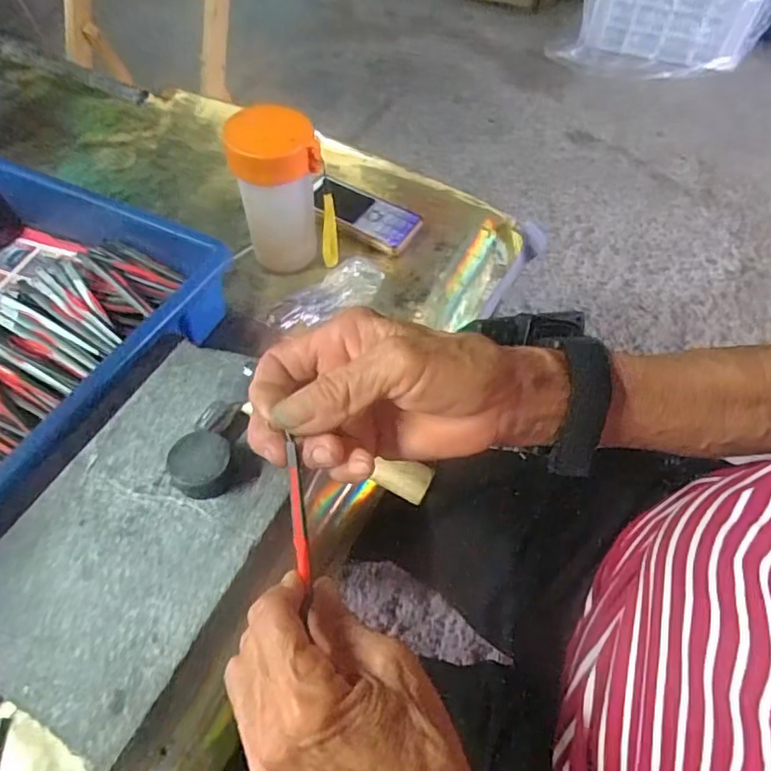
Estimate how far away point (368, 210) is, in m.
0.556
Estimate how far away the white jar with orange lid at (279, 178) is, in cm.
48.8
